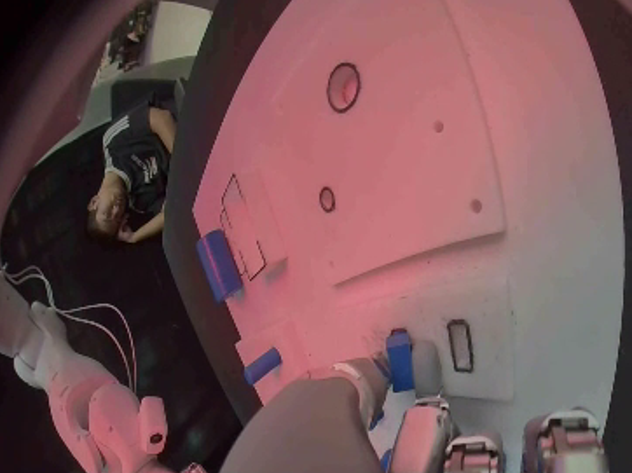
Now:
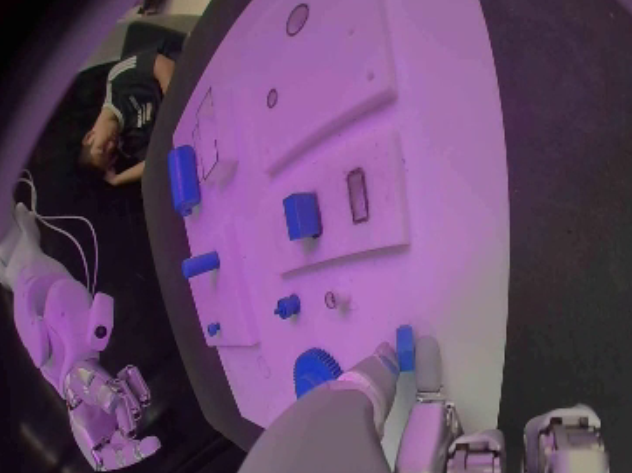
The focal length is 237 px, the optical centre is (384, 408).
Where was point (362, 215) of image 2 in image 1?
[465, 366]
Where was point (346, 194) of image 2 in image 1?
[446, 341]
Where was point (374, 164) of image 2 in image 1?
[482, 321]
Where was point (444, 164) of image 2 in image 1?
[556, 326]
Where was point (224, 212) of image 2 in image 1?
[277, 307]
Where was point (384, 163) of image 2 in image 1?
[494, 319]
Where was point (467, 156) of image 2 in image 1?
[580, 321]
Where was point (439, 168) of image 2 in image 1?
[550, 329]
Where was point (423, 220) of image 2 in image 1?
[529, 376]
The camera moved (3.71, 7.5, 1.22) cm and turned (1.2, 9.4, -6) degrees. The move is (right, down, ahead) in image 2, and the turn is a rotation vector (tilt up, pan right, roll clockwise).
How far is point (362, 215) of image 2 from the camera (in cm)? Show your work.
Match in image 1: (465, 366)
Lens distortion: too large to triangulate
Depth ≈ 11.6 cm
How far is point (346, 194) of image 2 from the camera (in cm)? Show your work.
Match in image 1: (446, 341)
Lens distortion: too large to triangulate
Depth ≈ 11.4 cm
